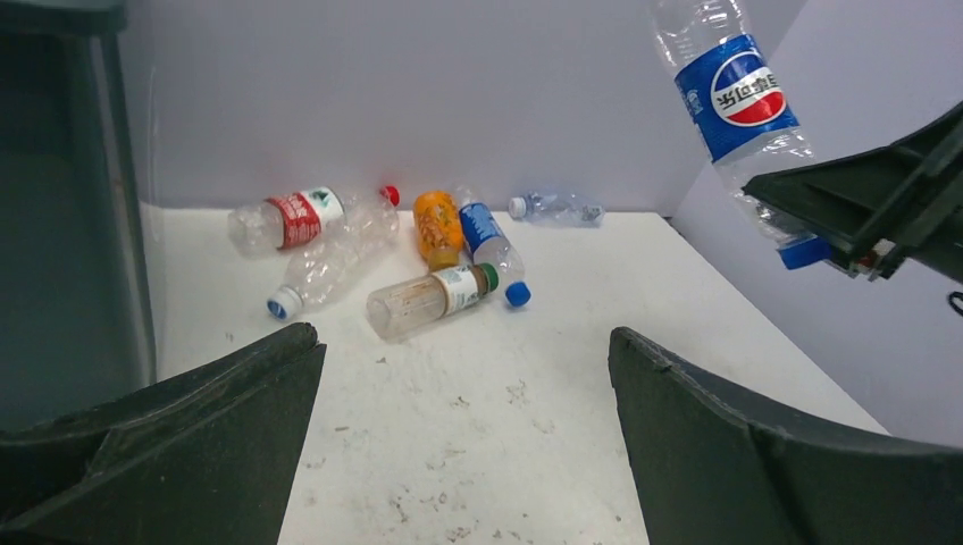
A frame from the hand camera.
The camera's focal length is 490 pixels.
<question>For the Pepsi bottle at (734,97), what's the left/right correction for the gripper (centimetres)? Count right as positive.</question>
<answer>18.1</answer>
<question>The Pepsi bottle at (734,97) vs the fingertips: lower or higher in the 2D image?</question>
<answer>higher</answer>
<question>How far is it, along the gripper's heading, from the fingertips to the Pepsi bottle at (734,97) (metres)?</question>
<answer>0.235</answer>
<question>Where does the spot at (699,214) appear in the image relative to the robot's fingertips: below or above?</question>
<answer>above</answer>
